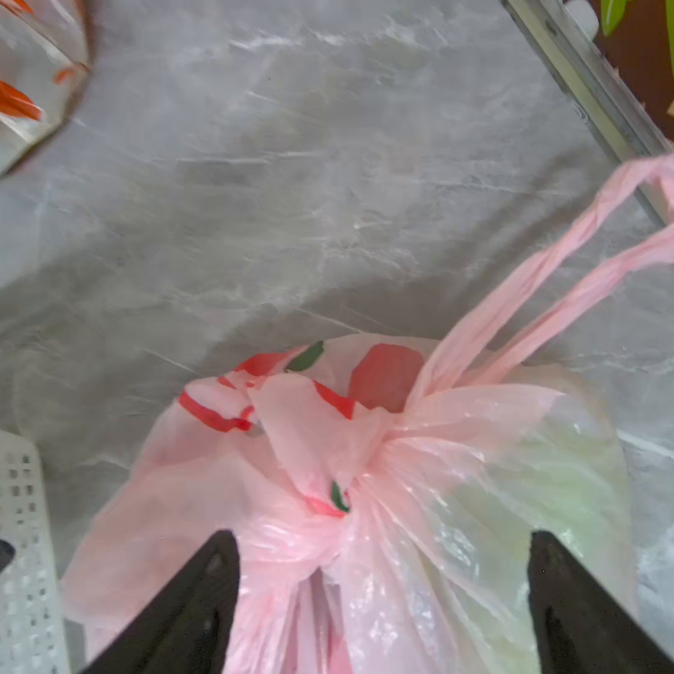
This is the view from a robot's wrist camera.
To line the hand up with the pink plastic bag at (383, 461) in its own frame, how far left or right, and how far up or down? 1 millimetre right; 32 millimetres down
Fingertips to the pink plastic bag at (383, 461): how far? 68 millimetres
